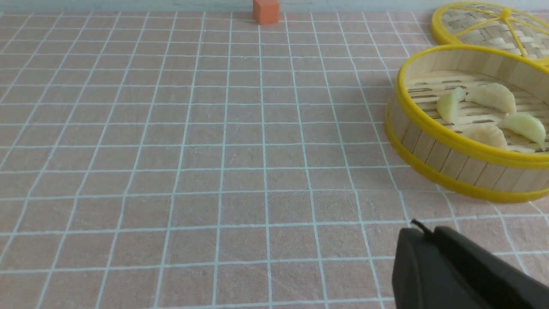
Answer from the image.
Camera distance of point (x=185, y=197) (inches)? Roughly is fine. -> Looking through the camera, point (x=185, y=197) is about 16 inches away.
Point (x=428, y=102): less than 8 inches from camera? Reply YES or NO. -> NO
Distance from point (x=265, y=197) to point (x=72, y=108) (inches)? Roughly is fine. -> distance from point (x=72, y=108) to point (x=265, y=197) is roughly 11 inches
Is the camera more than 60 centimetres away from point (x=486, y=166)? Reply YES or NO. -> NO
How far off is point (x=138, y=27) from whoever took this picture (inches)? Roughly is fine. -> The range from the camera to point (x=138, y=27) is 26 inches.
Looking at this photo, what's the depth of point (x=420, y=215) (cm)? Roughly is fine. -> The distance between the lens and point (x=420, y=215) is 40 centimetres.
